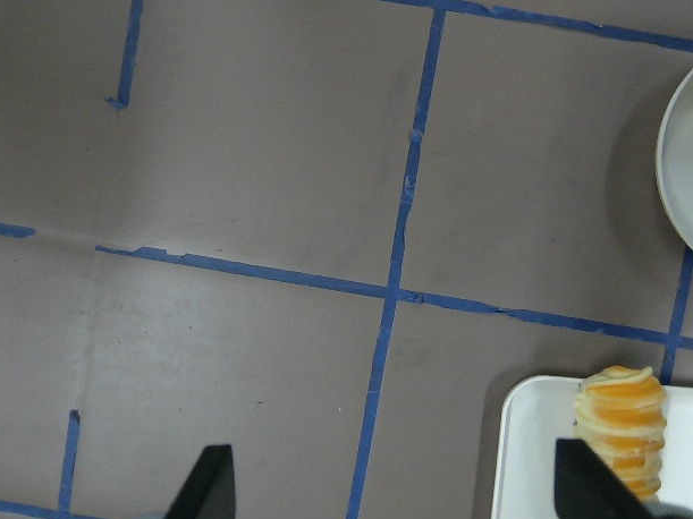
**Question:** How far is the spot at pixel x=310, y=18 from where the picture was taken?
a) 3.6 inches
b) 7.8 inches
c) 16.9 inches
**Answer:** c) 16.9 inches

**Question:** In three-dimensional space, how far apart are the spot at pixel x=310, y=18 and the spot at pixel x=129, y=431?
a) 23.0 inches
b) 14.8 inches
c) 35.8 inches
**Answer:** b) 14.8 inches

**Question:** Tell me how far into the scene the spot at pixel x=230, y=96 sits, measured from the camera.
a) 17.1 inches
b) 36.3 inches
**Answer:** a) 17.1 inches

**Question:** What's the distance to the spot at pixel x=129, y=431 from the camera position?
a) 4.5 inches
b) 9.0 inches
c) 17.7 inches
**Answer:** c) 17.7 inches

